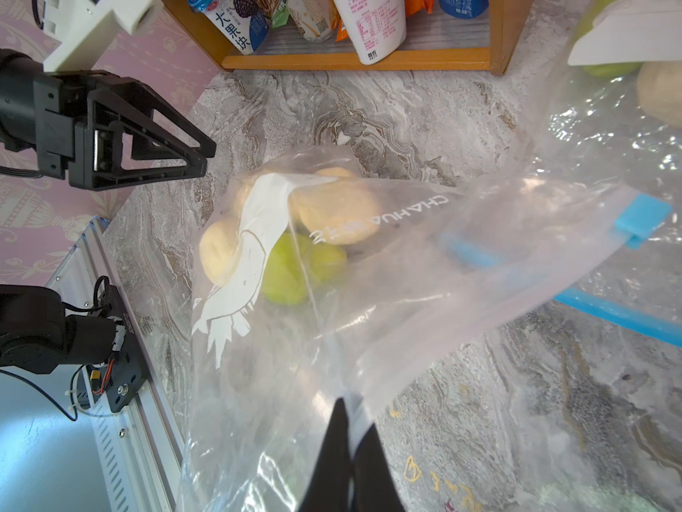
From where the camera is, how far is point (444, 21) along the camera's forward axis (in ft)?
1.10

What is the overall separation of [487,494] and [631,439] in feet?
0.33

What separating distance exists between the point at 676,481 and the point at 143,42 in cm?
83.7

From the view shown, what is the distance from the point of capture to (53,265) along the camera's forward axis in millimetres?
628

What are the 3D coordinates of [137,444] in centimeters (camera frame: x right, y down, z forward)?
(-26.3, 22.7, 38.1)

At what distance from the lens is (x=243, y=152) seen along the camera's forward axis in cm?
45.9

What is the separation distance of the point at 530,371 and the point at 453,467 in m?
0.09

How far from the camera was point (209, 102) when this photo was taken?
553mm

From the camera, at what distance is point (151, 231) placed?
51.2 centimetres

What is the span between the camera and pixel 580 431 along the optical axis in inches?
7.78

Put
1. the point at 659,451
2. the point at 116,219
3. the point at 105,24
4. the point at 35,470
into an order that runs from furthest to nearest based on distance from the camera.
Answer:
the point at 116,219, the point at 35,470, the point at 105,24, the point at 659,451

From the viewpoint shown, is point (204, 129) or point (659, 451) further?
point (204, 129)

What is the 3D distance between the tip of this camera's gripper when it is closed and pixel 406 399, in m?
0.18

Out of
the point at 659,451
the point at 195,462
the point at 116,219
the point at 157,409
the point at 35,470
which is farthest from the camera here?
the point at 116,219

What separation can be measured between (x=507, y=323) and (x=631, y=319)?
77 mm

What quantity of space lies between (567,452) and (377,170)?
0.931ft

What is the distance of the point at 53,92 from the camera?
191mm

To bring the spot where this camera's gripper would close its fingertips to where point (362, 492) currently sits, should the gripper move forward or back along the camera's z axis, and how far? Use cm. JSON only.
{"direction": "back", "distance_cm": 3.5}

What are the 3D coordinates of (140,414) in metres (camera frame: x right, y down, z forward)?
(-0.270, 0.199, 0.396)

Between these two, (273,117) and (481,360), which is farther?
(273,117)

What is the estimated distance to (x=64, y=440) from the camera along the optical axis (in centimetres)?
44.9

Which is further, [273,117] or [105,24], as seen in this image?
[273,117]

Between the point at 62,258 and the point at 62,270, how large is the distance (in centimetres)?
2.8

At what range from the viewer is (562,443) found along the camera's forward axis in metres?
0.20

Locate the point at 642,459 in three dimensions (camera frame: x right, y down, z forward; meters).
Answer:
(0.193, 0.122, 0.181)

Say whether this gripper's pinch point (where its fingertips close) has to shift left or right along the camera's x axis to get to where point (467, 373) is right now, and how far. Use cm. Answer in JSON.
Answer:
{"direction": "right", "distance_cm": 10.2}

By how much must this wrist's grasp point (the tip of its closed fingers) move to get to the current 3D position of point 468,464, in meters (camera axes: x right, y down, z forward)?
(0.095, 0.100, 0.124)
